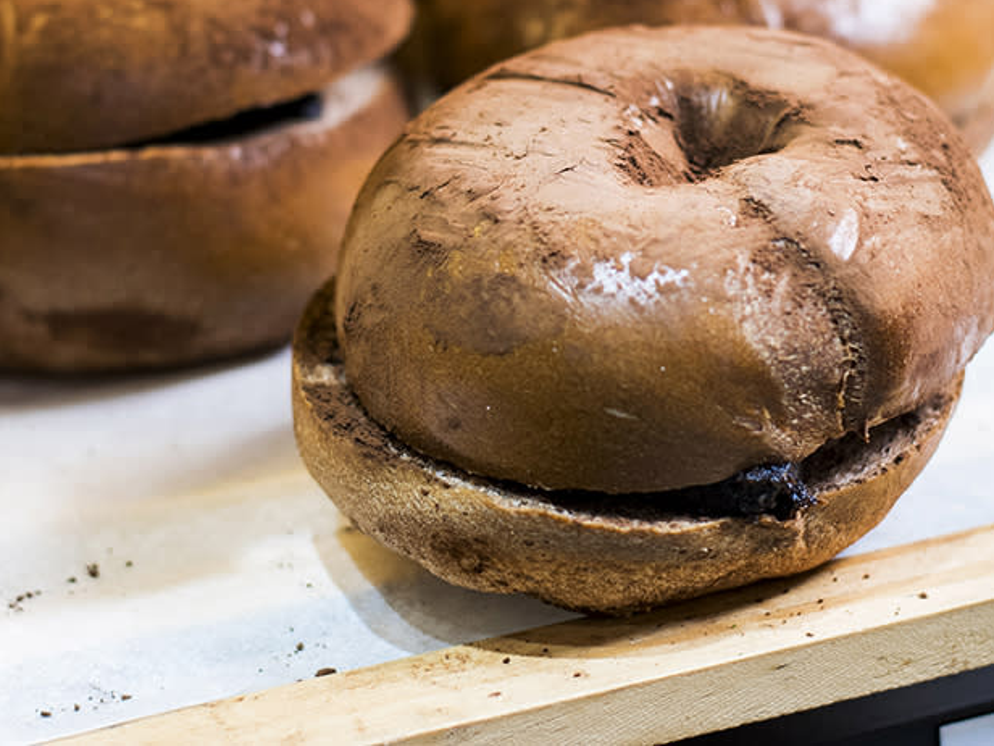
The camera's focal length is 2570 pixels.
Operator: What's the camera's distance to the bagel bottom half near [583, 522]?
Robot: 390 mm
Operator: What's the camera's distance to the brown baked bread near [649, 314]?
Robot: 382 mm
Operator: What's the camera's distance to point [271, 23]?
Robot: 488 mm
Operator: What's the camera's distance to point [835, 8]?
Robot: 504 mm
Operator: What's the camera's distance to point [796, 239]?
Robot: 390 mm
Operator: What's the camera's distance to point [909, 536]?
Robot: 428 mm
